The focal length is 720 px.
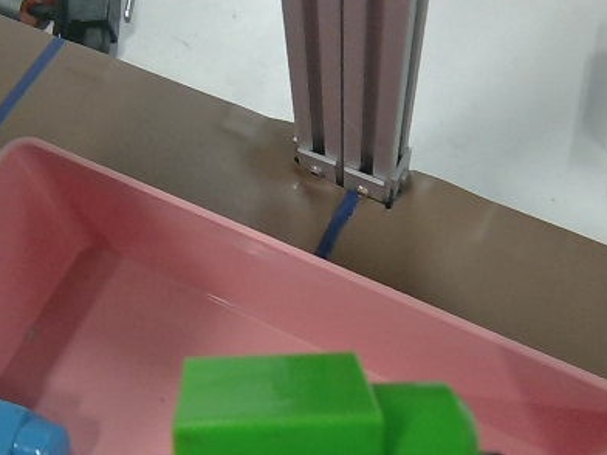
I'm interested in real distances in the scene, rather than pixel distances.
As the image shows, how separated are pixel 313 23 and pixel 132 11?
1.125ft

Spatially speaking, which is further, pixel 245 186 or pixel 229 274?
pixel 245 186

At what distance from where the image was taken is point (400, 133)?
0.385m

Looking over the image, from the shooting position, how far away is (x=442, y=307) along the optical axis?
0.412 metres

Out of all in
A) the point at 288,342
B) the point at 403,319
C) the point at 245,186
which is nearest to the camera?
the point at 403,319

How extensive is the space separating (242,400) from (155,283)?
0.297 metres

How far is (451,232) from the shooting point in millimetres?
431

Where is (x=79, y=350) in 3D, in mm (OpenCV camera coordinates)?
(-129, 71, 409)

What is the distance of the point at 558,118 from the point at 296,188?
0.756 feet

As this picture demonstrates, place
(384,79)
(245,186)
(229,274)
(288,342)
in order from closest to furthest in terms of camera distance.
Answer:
(384,79), (229,274), (288,342), (245,186)

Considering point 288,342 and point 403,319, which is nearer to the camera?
point 403,319

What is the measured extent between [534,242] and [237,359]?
311 mm

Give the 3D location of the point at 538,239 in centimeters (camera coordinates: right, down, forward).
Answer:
(13.7, 0.7, 42.7)

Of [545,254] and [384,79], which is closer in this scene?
[384,79]

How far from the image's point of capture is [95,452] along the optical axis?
0.383 meters

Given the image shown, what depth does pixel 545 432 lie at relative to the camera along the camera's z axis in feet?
1.153

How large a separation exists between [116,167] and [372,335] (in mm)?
213

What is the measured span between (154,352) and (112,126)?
16.4 cm

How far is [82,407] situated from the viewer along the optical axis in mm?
394

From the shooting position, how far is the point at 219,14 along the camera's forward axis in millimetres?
616

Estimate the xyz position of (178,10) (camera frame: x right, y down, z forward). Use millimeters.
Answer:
(-108, -189, 622)

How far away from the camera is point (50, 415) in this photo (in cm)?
39.3

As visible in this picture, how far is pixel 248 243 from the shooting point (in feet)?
1.084
